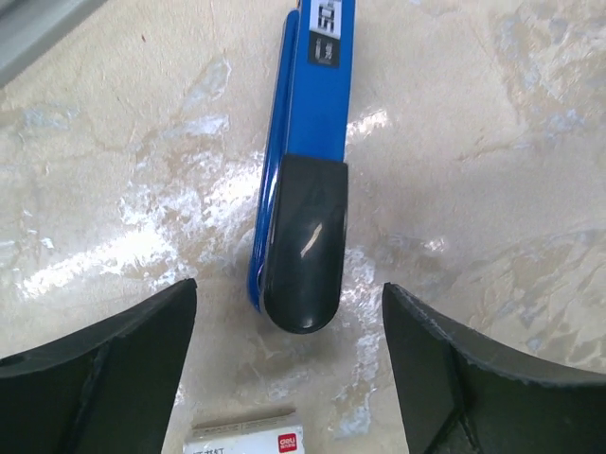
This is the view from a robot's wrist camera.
Q1. Pick the nearer of the spot at column 487, row 427 and the spot at column 499, row 167.
A1. the spot at column 487, row 427

Q2. Depth estimate for the spot at column 229, row 412, please.
A2. 182 millimetres

Q3. i need the depth for the spot at column 564, row 290
A3. 211 millimetres

Q4. What distance separates the spot at column 64, row 256 from the camera?
A4. 170 millimetres

Q5. Report the depth value at the spot at column 138, row 130.
A5. 176 millimetres

